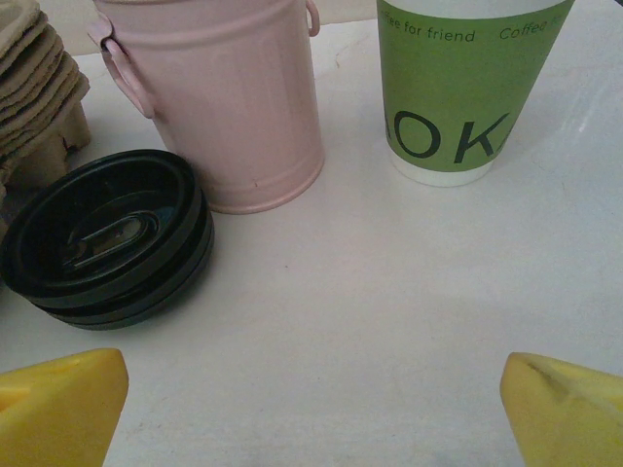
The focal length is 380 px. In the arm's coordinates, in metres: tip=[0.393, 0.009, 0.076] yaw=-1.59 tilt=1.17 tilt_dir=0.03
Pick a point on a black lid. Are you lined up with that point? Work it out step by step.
Black lid: pixel (111, 238)
Where the gripper would land if it went straight down: (332, 432)
Error right in the image ≈ -0.105 m
Error up in the image ≈ 0.082 m
Image right, in the arm's axes = (cos(yaw), sin(yaw)) = (cos(-1.59), sin(-1.59)) = (-0.019, -1.000)
Image up, in the arm's axes = (-sin(yaw), cos(yaw)) = (1.000, -0.019)
Move = error right × image right + error up × image up = -0.105 × (-0.019, -1.000) + 0.082 × (1.000, -0.019) = (0.084, 0.103) m
Target = tip + move = (0.393, 0.009) + (0.084, 0.103) = (0.477, 0.112) m
Length of the move = √(0.084² + 0.103²) = 0.133 m
Lined up (within 0.02 m)? 0.133 ≥ 0.02, so no
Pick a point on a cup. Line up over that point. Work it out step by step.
Cup: pixel (461, 60)
Where the gripper would land if it went straight down: (332, 432)
Error right in the image ≈ 0.060 m
Error up in the image ≈ 0.116 m
Image right, in the arm's axes = (cos(yaw), sin(yaw)) = (cos(-1.59), sin(-1.59)) = (-0.019, -1.000)
Image up, in the arm's axes = (-sin(yaw), cos(yaw)) = (1.000, -0.019)
Move = error right × image right + error up × image up = 0.060 × (-0.019, -1.000) + 0.116 × (1.000, -0.019) = (0.115, -0.062) m
Target = tip + move = (0.393, 0.009) + (0.115, -0.062) = (0.508, -0.053) m
Length of the move = √(0.115² + (-0.062)²) = 0.131 m
Lined up before the move (within 0.02 m)? 0.131 ≥ 0.02, so no
